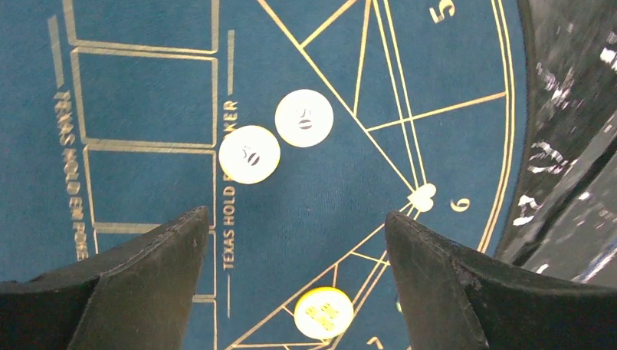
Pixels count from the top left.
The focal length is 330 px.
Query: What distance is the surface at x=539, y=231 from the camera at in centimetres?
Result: 30.6 cm
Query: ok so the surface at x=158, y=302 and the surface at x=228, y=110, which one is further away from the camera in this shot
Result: the surface at x=228, y=110
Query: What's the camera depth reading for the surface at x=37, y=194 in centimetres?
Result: 22.7 cm
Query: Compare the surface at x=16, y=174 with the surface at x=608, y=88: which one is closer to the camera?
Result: the surface at x=16, y=174
